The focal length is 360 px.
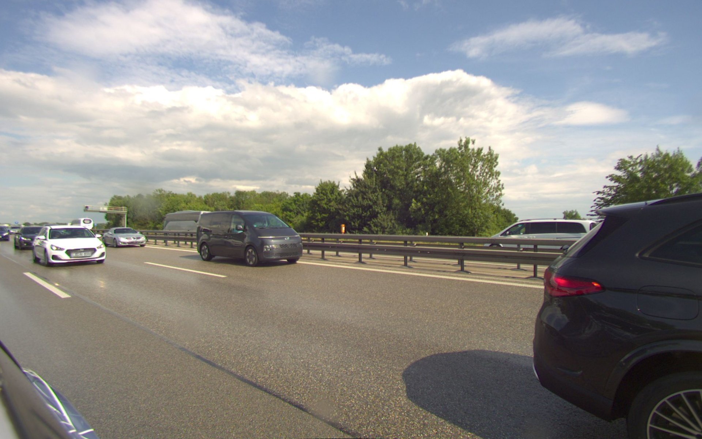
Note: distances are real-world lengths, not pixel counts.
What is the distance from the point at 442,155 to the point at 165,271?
3403 centimetres

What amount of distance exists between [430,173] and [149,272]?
3772 centimetres

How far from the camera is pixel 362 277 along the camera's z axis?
9833mm

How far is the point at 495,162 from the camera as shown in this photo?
37.7 meters

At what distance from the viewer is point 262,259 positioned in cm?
1250

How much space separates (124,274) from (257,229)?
14.0ft

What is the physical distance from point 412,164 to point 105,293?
41056 millimetres

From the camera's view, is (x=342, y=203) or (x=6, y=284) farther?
(x=342, y=203)

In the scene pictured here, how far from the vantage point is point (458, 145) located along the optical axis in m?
38.9

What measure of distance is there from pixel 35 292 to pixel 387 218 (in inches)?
1429

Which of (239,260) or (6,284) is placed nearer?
(6,284)

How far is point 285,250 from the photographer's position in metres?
12.8

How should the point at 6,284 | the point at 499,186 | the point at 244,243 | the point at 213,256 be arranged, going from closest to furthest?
the point at 6,284 < the point at 244,243 < the point at 213,256 < the point at 499,186

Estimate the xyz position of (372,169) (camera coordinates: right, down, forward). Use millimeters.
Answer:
(3793, -6683, 51251)

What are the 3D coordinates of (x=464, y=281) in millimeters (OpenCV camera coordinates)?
(2837, 1475, 8692)

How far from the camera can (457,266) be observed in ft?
41.6

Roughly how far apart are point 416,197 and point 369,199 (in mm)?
5671

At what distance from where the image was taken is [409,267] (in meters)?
12.0

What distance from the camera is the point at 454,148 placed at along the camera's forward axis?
136 feet

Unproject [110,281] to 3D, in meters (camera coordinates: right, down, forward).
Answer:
(-6.34, 1.65, 9.85)

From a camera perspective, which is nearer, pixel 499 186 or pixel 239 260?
pixel 239 260

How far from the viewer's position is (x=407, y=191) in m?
46.2

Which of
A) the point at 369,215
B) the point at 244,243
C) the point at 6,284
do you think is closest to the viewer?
the point at 6,284
